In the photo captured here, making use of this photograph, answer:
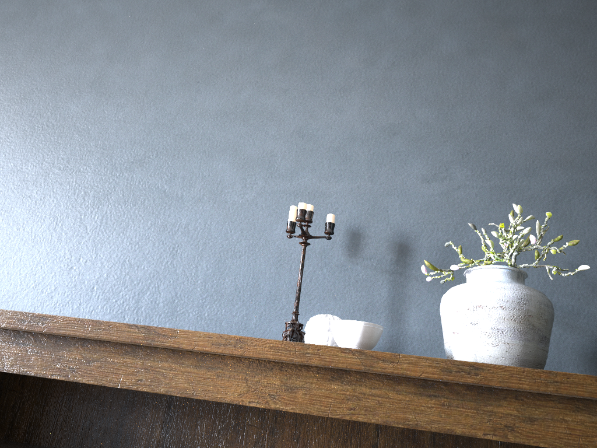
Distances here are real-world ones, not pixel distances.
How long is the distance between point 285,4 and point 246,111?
1.51 feet

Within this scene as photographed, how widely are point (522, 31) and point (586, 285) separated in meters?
0.86

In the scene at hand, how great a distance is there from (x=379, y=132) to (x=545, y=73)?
21.8 inches

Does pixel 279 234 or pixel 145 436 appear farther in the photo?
pixel 279 234

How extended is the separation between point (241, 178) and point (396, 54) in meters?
0.68

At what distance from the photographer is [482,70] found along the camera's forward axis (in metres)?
1.69

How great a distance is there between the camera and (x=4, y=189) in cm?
185

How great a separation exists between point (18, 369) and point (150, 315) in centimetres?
48

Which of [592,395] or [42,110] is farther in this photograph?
[42,110]

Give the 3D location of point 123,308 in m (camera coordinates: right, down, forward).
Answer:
(-0.55, 0.24, 1.62)

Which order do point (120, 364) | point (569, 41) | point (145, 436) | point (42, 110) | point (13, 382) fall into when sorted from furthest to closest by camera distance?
point (42, 110) > point (569, 41) > point (13, 382) > point (145, 436) > point (120, 364)

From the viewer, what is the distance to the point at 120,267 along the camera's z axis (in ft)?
5.48

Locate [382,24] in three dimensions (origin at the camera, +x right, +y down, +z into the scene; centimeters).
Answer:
(30, -73, 181)

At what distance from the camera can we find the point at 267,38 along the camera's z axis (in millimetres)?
1877

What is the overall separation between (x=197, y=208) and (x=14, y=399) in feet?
2.59

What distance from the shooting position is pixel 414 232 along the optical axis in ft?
5.08

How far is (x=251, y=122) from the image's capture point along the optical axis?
1.77 m

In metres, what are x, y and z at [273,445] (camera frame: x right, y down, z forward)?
(-0.07, 0.57, 1.37)

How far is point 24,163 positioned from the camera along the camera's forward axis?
1873mm

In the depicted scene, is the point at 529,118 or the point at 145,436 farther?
the point at 529,118

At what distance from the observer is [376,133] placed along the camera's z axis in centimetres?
168

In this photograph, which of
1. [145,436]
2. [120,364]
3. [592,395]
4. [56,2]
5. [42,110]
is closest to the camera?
[592,395]

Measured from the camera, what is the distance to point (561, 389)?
0.92m
